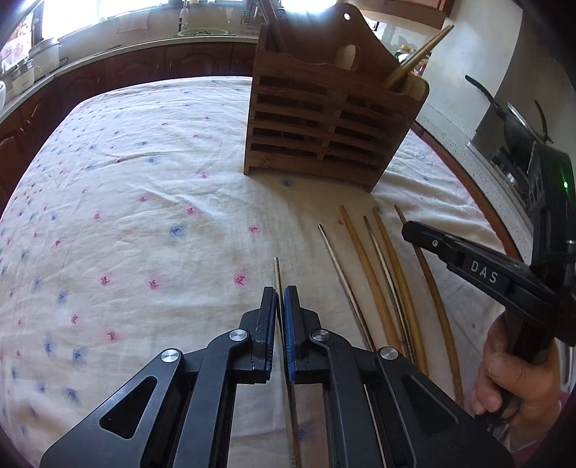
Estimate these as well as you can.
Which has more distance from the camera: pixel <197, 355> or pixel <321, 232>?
pixel <321, 232>
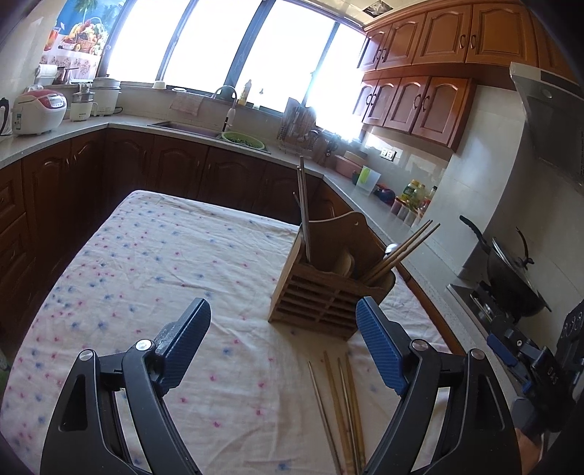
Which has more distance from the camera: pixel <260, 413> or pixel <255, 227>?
pixel <255, 227>
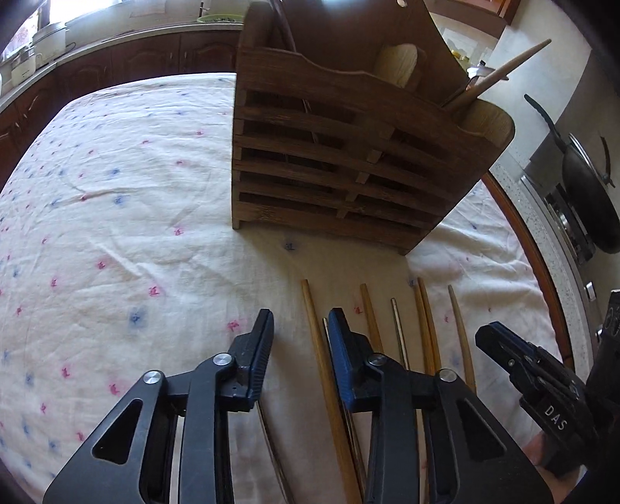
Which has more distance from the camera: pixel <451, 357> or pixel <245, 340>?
pixel <451, 357>
